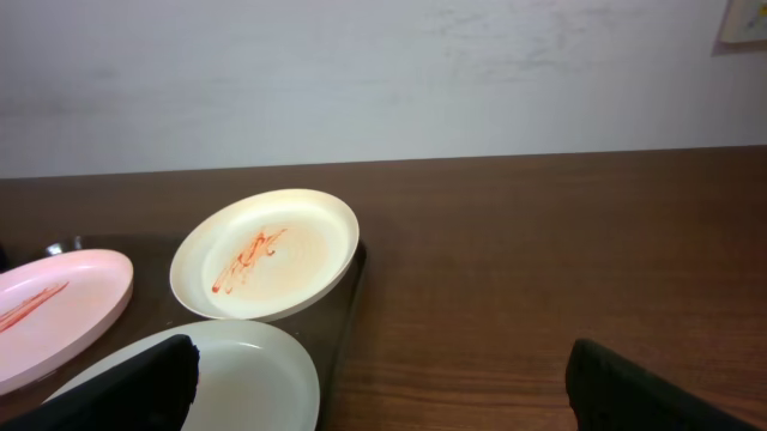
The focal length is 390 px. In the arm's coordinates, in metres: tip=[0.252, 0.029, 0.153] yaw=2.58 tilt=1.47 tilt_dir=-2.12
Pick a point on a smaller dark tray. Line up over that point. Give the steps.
Smaller dark tray: at (318, 325)
Spot straight below the gripper: below the image
Gap right in the image ≈ -0.071 m
Gap up in the image ≈ 0.174 m
Image right, in the arm's axes = (cos(yaw), sin(yaw)) = (cos(2.58), sin(2.58)) = (-0.846, 0.533)
Image up, in the arm's axes = (-sin(yaw), cos(yaw)) = (-0.533, -0.846)
Move = gap right × image right + gap up × image up = -0.071 × (-0.846, 0.533) + 0.174 × (-0.533, -0.846) = (-0.033, -0.185) m
New position = tip + move = (0.252, 0.029) + (-0.033, -0.185) = (0.219, -0.156) m
Distance to move = √((-0.033)² + (-0.185)²) = 0.188 m
Lined up before the move (within 0.02 m)? 0.188 ≥ 0.02, so no
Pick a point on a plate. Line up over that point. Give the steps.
Plate: at (261, 259)
Spot straight below the gripper: below the image
Gap right in the image ≈ -0.141 m
Gap up in the image ≈ 0.260 m
Image right, in the arm's axes = (cos(yaw), sin(yaw)) = (cos(2.58), sin(2.58)) = (-0.846, 0.533)
Image up, in the arm's axes = (-sin(yaw), cos(yaw)) = (-0.533, -0.846)
Move = gap right × image right + gap up × image up = -0.141 × (-0.846, 0.533) + 0.260 × (-0.533, -0.846) = (-0.019, -0.295) m
New position = tip + move = (0.252, 0.029) + (-0.019, -0.295) = (0.233, -0.266) m
Distance to move = √((-0.019)² + (-0.295)²) = 0.296 m
Lined up before the move (within 0.02 m)? 0.296 ≥ 0.02, so no
